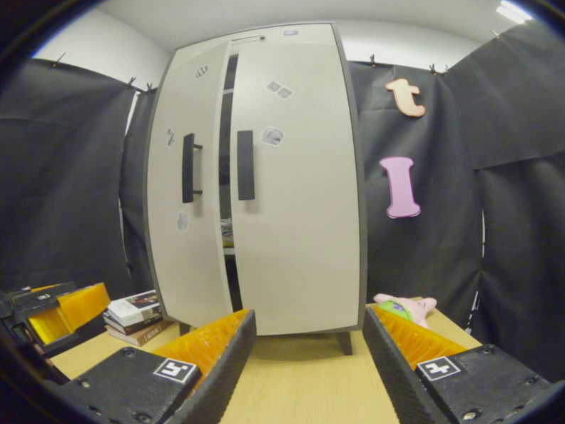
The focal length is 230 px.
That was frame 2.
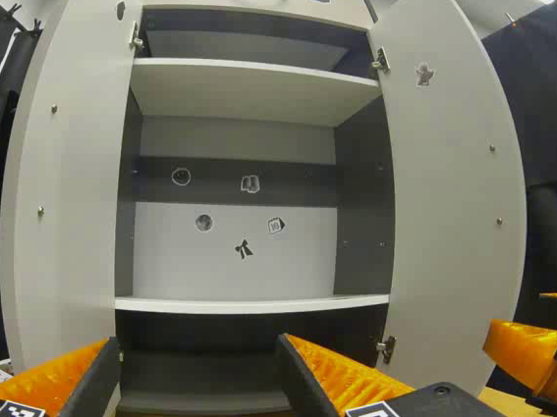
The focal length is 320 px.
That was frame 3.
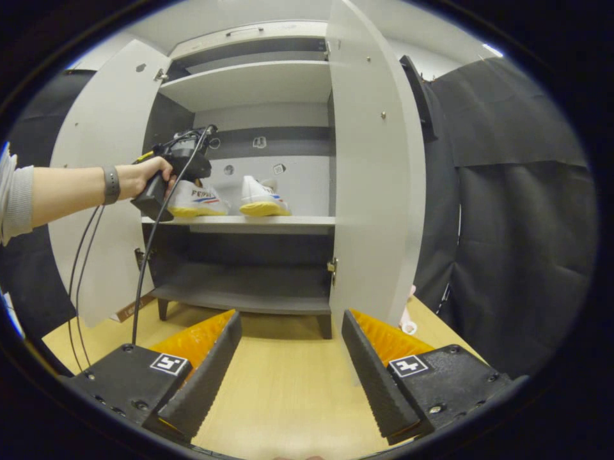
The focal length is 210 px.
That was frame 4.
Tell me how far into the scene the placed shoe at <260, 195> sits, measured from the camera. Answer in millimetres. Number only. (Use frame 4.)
356
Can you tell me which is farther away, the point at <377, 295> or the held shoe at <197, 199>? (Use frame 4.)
held shoe at <197, 199>
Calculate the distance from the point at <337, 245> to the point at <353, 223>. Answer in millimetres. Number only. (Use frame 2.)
61
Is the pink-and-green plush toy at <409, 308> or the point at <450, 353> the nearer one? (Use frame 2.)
point at <450, 353>
